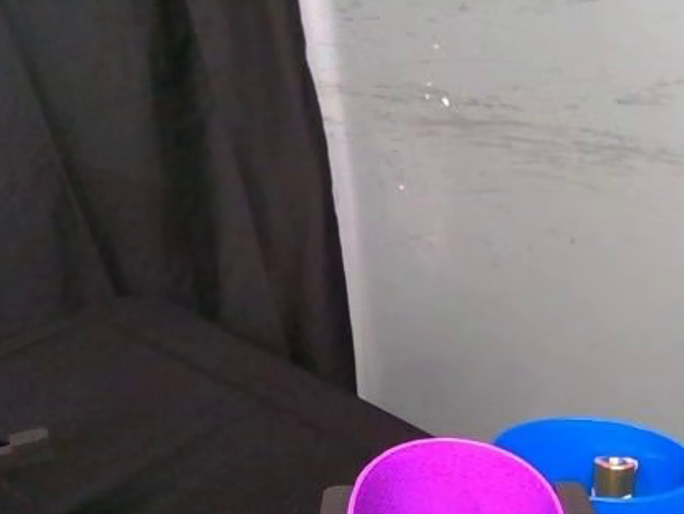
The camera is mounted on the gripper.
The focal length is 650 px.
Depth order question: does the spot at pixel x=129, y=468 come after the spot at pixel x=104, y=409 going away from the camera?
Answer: no
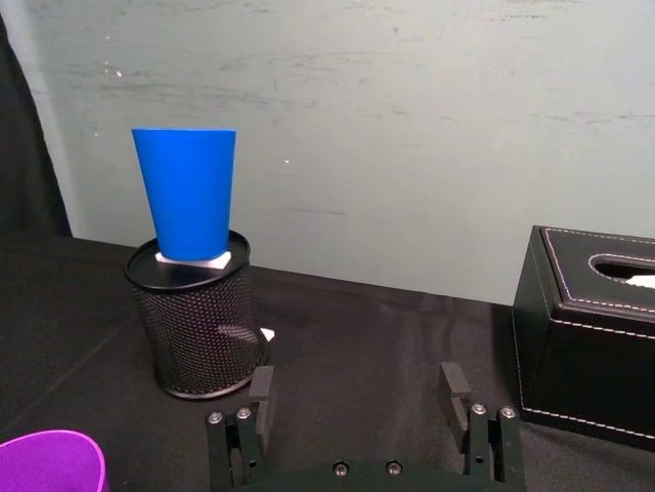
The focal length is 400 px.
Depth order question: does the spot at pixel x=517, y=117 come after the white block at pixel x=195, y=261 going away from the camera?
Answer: yes
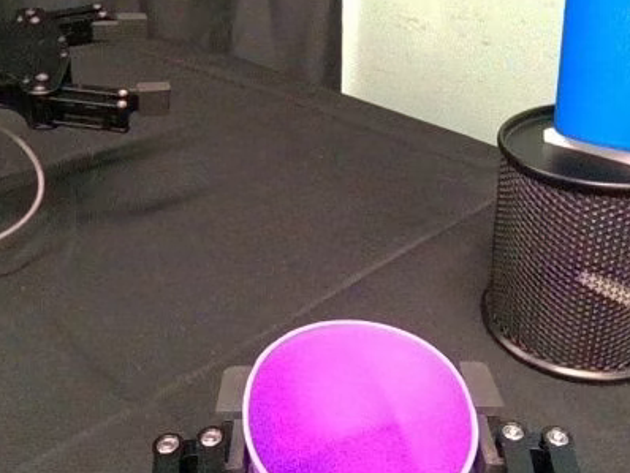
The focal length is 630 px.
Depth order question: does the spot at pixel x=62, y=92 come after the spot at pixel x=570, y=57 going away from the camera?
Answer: yes
